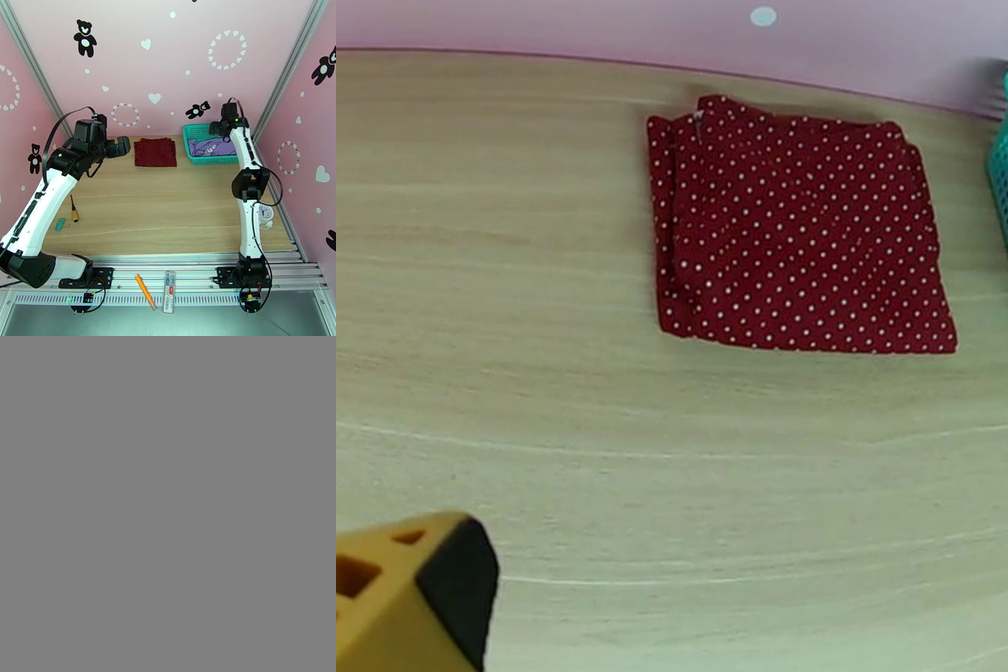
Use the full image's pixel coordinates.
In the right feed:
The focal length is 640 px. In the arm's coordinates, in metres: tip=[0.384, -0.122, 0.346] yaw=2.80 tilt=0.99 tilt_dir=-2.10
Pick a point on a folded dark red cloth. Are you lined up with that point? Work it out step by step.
Folded dark red cloth: at (803, 228)
Where the gripper would land if lowered straight down: (618, 552)
Error right in the image ~ 0.117 m
Error up in the image ~ 0.233 m
Image right, in the arm's axes = (cos(yaw), sin(yaw)) = (cos(2.80), sin(2.80)) = (-0.942, 0.335)
Image up, in the arm's axes = (-sin(yaw), cos(yaw)) = (-0.335, -0.942)
Move = error right * image right + error up * image up = 0.117 * (-0.942, 0.335) + 0.233 * (-0.335, -0.942) = (-0.188, -0.180) m
New position = tip + move = (0.384, -0.122) + (-0.188, -0.180) = (0.196, -0.302) m
Length of the move = sqrt((-0.188)**2 + (-0.180)**2) = 0.260 m
Lined up (within 0.02 m)? 0.260 >= 0.02, so no
